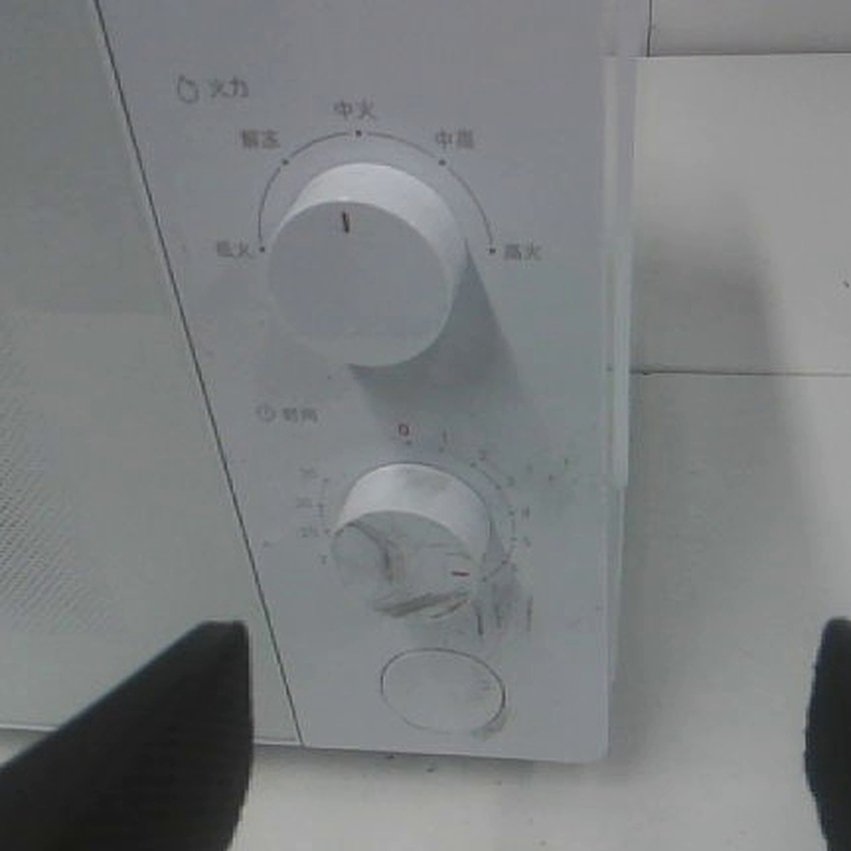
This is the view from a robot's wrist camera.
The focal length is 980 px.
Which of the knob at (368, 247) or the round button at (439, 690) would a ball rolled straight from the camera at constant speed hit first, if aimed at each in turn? The knob
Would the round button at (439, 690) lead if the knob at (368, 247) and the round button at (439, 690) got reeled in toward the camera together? No
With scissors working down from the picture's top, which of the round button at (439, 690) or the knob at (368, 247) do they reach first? The knob
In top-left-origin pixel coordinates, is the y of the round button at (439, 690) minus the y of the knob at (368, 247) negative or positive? Positive
